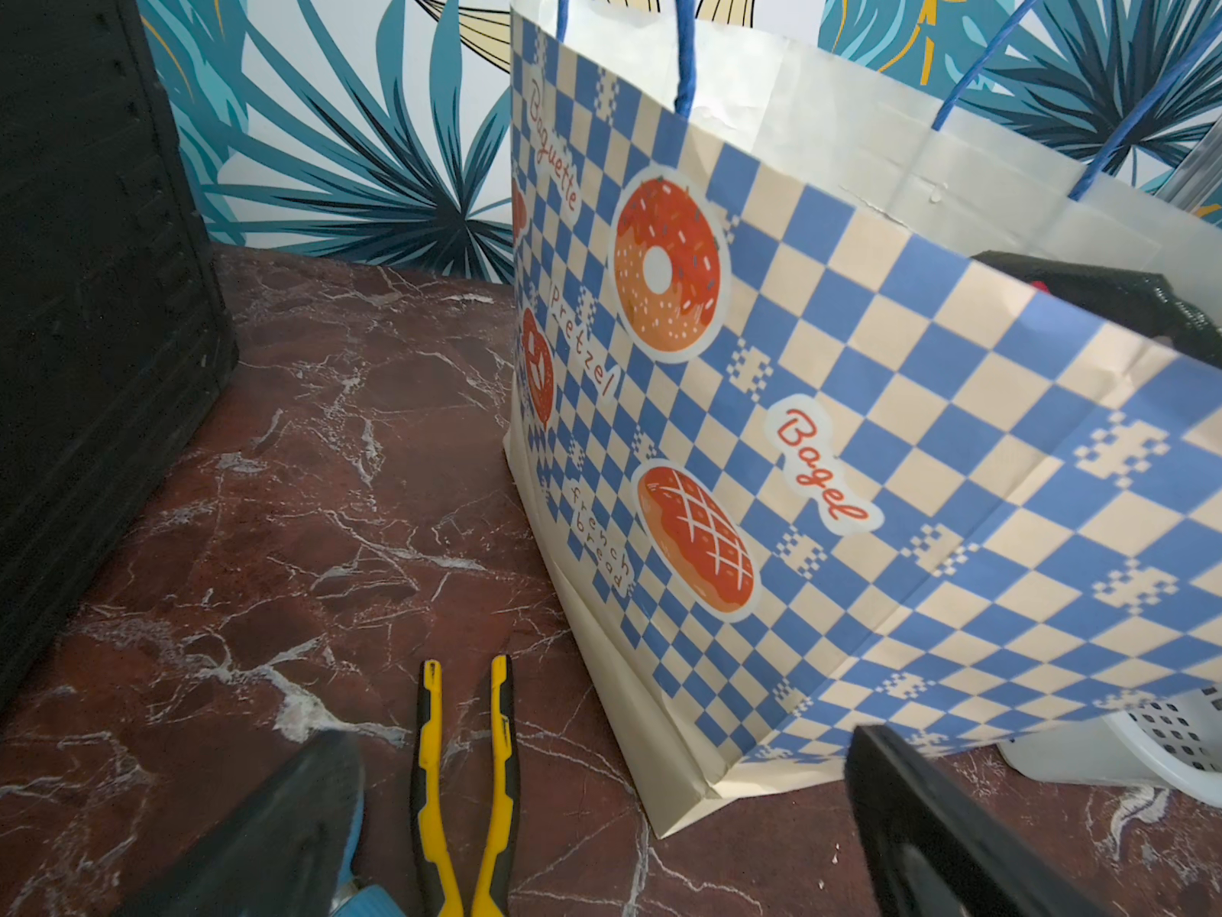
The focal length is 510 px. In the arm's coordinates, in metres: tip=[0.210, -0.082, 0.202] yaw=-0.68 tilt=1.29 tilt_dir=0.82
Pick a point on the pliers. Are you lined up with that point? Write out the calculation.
Pliers: pixel (431, 854)
Spot straight below the gripper: (491, 912)
Error right in the image ~ -0.029 m
Error up in the image ~ 0.017 m
Image right, in the arm's axes = (cos(yaw), sin(yaw)) = (cos(-0.68), sin(-0.68)) = (0.778, -0.629)
Image up, in the arm's axes = (-sin(yaw), cos(yaw)) = (0.629, 0.778)
Move = error right * image right + error up * image up = -0.029 * (0.778, -0.629) + 0.017 * (0.629, 0.778) = (-0.012, 0.031) m
Goal = tip + move = (0.210, -0.082) + (-0.012, 0.031) = (0.198, -0.051) m
Distance to move = sqrt((-0.012)**2 + 0.031**2) = 0.033 m
Lined up (within 0.02 m)? 0.033 >= 0.02, so no
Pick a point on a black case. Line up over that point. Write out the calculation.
Black case: pixel (55, 345)
Spot straight below the gripper: (491, 912)
Error right in the image ~ -0.237 m
Error up in the image ~ 0.169 m
Image right, in the arm's axes = (cos(yaw), sin(yaw)) = (cos(-0.68), sin(-0.68)) = (0.778, -0.629)
Image up, in the arm's axes = (-sin(yaw), cos(yaw)) = (0.629, 0.778)
Move = error right * image right + error up * image up = -0.237 * (0.778, -0.629) + 0.169 * (0.629, 0.778) = (-0.078, 0.281) m
Goal = tip + move = (0.210, -0.082) + (-0.078, 0.281) = (0.132, 0.199) m
Distance to move = sqrt((-0.078)**2 + 0.281**2) = 0.292 m
Lined up before moving (within 0.02 m)? 0.292 >= 0.02, so no
